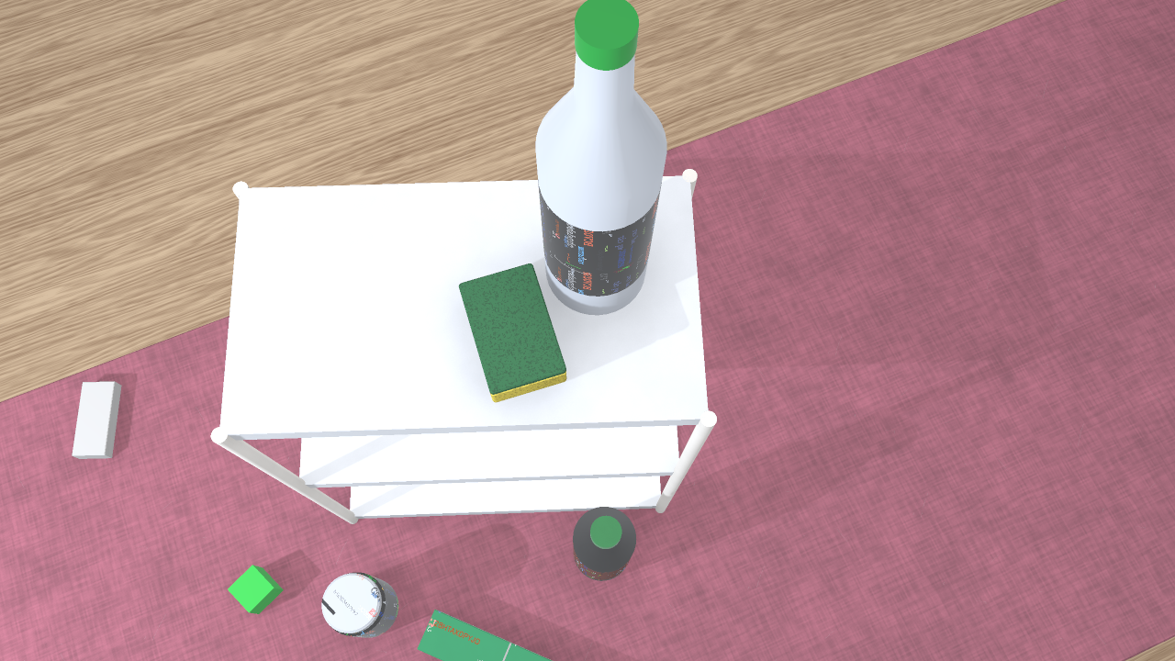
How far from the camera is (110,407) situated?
3.703ft

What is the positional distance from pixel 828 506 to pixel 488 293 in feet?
1.93

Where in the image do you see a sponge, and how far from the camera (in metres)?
(513,332), 0.691 metres

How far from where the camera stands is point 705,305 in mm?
1196

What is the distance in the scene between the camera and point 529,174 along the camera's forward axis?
6.948 feet

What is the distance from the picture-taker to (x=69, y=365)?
197.1 cm

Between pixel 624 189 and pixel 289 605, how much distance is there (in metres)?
0.74

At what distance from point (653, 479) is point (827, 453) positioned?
209mm

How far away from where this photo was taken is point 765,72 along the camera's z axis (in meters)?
2.21

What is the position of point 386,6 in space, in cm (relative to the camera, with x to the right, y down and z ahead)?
(-46.5, -74.7, 225.3)

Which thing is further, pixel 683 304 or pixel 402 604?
pixel 402 604

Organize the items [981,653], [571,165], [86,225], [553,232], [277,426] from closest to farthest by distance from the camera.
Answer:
[571,165]
[553,232]
[277,426]
[981,653]
[86,225]

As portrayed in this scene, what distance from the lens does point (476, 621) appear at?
1.07m

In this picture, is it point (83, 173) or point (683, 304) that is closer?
point (683, 304)

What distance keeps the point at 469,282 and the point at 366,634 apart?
0.49 metres

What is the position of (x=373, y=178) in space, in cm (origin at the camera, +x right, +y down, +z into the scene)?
(-46.4, -32.9, 211.2)

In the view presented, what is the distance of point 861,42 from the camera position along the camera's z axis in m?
2.23

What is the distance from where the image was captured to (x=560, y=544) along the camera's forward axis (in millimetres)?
1102
